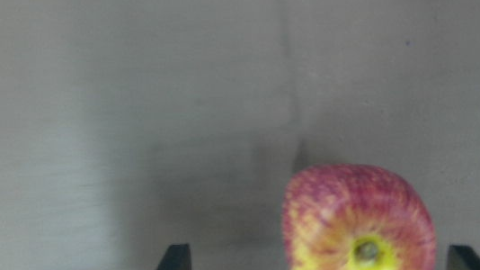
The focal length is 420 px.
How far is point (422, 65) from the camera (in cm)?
22.6
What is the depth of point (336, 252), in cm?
16.8
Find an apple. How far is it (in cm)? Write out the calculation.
Pixel: (360, 243)
Opposite edges: (284, 241), (435, 241)
Apparent size = 435 - 284 = 151 px
Actual size ~ 6.3 cm
Distance = focal length * actual size / apparent size = 420 * 6.3 / 151 = 17.5 cm
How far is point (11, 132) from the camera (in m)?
0.228
